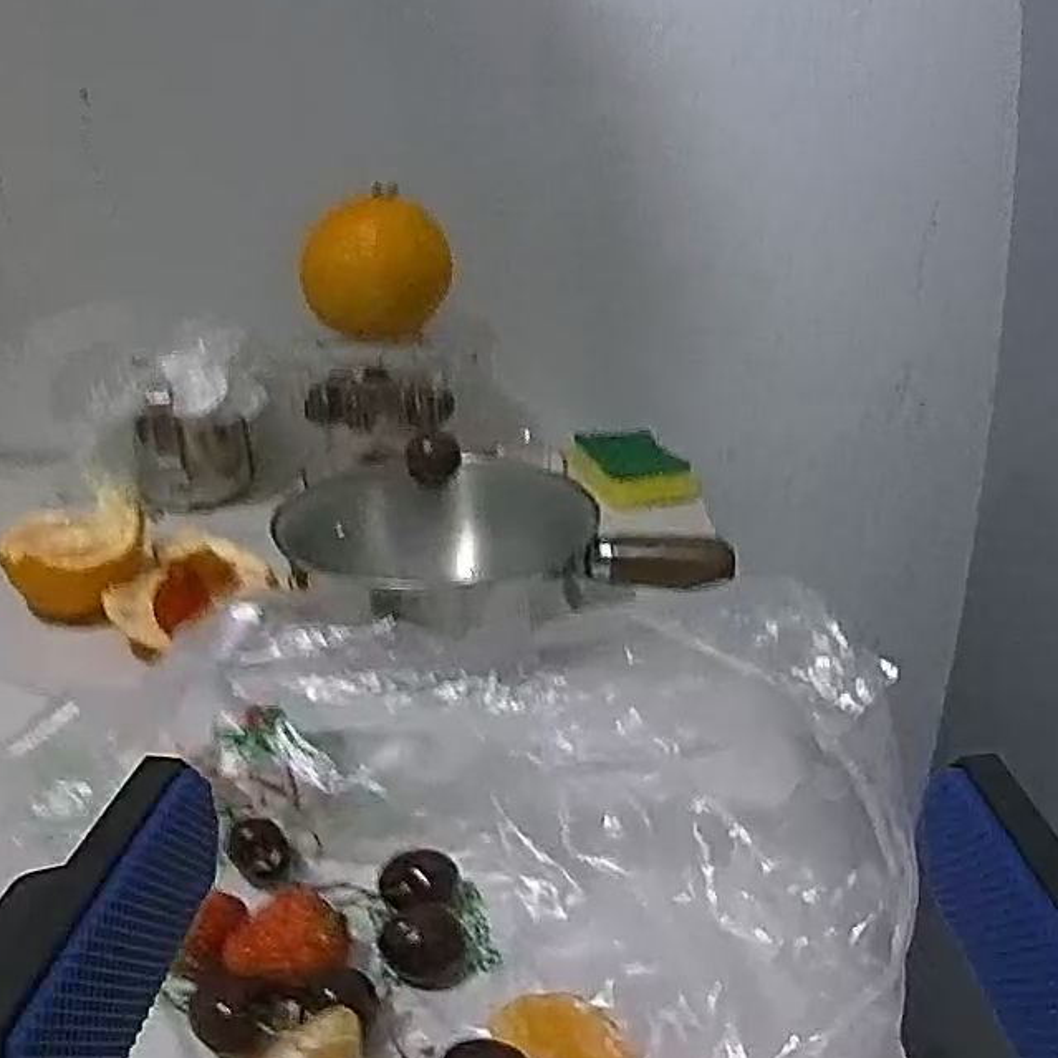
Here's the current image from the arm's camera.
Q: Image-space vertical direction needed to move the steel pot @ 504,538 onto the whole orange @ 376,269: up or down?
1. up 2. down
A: 1
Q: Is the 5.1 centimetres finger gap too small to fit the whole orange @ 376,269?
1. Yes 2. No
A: 1
